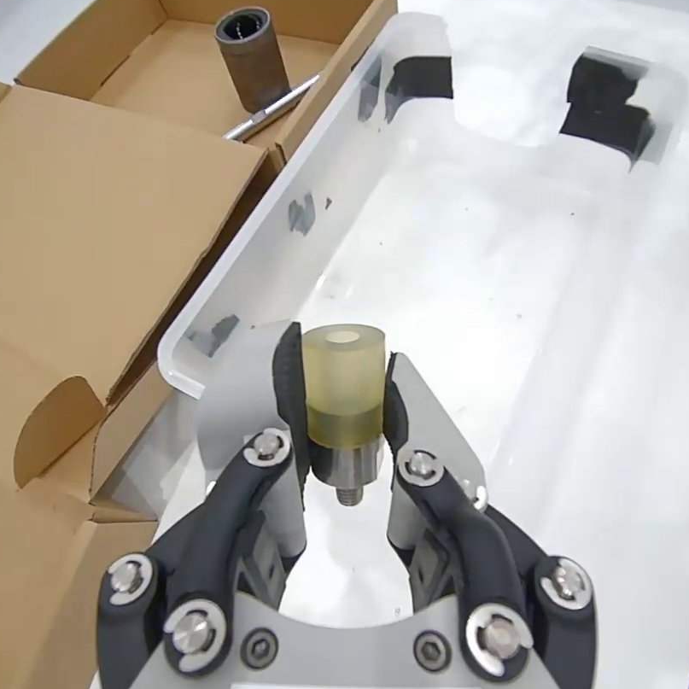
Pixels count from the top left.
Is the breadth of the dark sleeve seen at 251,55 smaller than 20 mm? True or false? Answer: false
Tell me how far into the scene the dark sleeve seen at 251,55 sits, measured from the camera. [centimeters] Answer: 35.0 cm
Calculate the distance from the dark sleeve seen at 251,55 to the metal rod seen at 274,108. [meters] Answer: 0.047 m
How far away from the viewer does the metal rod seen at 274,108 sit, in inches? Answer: 15.2 in
